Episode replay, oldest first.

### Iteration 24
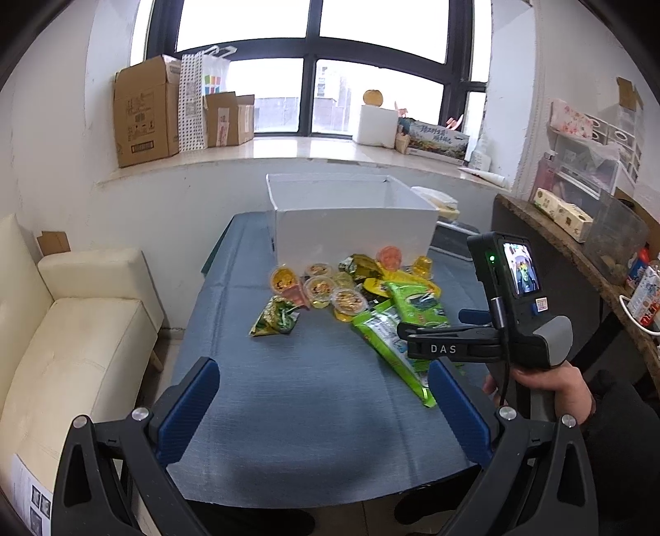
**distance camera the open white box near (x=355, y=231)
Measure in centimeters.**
38.6 cm

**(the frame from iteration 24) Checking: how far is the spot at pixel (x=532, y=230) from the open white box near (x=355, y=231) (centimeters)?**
95.1 cm


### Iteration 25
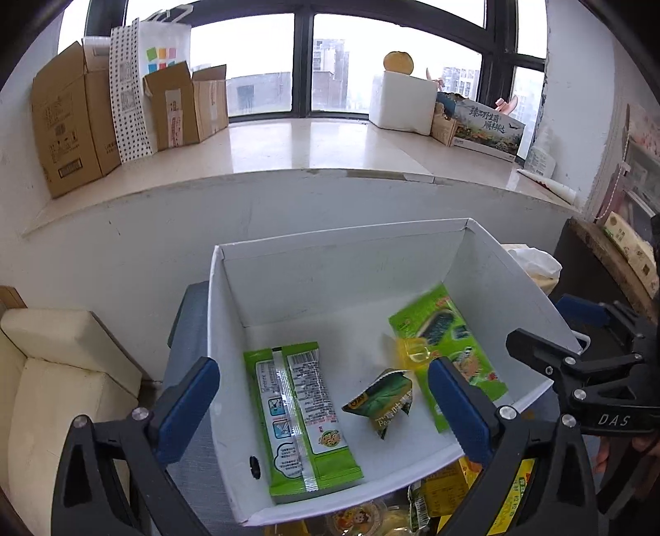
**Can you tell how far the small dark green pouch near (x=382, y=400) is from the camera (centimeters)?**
19.8 cm

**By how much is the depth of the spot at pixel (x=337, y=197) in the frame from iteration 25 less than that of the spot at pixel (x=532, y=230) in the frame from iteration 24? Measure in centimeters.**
45.3 cm


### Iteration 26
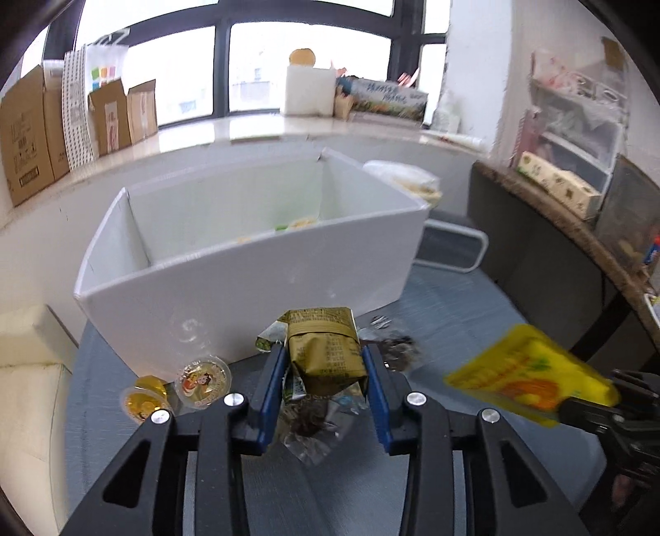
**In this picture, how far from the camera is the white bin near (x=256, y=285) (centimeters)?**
16.7 cm

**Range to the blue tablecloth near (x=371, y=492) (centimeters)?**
13.8 cm

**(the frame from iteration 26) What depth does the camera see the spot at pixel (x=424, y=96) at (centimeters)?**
65.6 cm

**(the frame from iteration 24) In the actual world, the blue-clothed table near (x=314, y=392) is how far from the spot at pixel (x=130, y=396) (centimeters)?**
69.1 cm


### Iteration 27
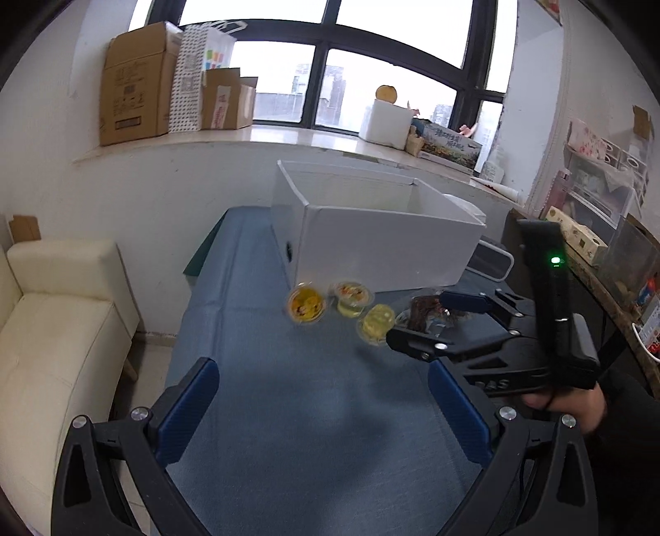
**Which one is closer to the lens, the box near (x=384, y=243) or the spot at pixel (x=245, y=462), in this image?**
the spot at pixel (x=245, y=462)

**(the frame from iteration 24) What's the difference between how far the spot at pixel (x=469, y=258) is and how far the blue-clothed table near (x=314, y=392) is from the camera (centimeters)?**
24.6 cm

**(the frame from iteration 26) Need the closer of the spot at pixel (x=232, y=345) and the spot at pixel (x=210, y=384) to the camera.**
the spot at pixel (x=210, y=384)

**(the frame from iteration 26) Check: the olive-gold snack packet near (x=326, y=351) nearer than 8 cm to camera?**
no

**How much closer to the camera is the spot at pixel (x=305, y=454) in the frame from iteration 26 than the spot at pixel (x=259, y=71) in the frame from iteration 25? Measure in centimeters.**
42.3 cm

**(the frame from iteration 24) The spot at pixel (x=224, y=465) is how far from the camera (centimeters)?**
18.2 cm

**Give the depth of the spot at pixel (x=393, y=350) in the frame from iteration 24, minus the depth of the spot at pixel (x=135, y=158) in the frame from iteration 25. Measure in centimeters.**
-15.1 cm

